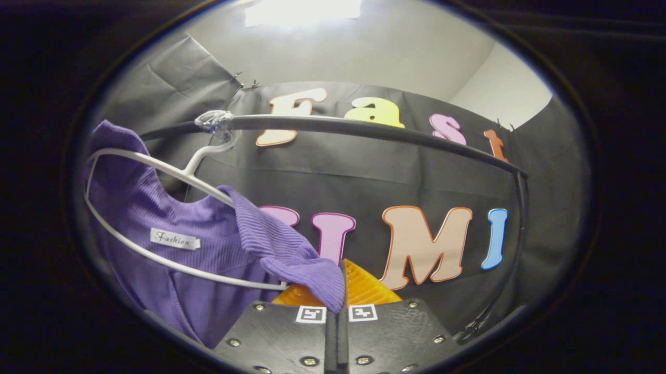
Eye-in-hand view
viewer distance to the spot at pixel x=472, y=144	545 mm.
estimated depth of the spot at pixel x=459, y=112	619 mm.
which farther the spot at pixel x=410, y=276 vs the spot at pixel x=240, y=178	The spot at pixel x=240, y=178.
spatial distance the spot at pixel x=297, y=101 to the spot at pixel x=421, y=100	614 mm.
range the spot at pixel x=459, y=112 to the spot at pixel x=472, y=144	252 mm.
